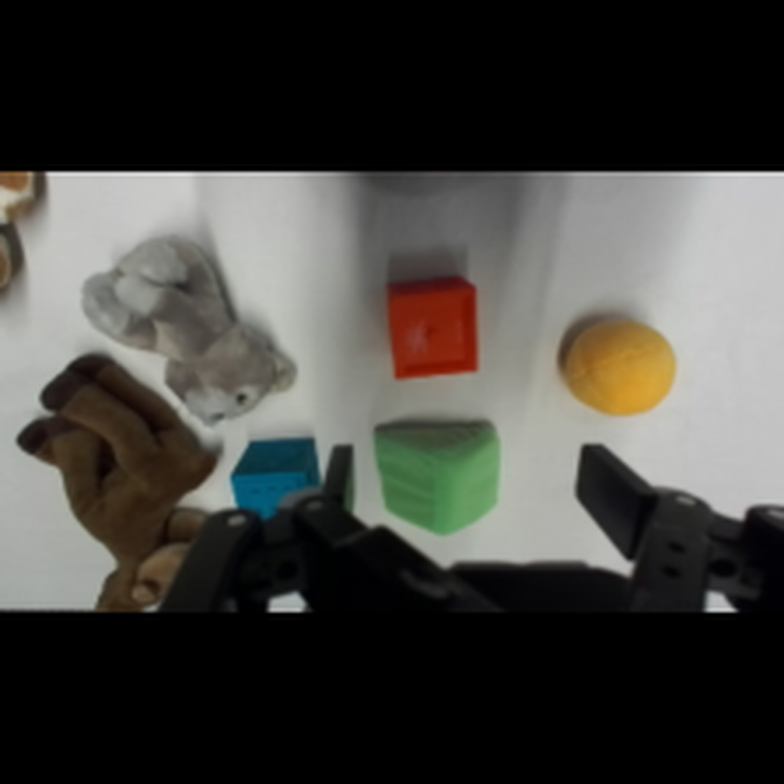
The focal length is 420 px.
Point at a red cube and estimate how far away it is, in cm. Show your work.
Location: (432, 327)
Edge pixels: (389, 329), (473, 324)
Size in pixels = √((473 - 389)² + (329 - 324)²) = 84 px
Real size ≈ 5.5 cm
Depth = focal length · real size / size in pixels = 420 · 5.5 / 84 = 27.5 cm
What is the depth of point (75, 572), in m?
0.41
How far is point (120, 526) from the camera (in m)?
0.33
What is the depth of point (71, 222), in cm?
29.9
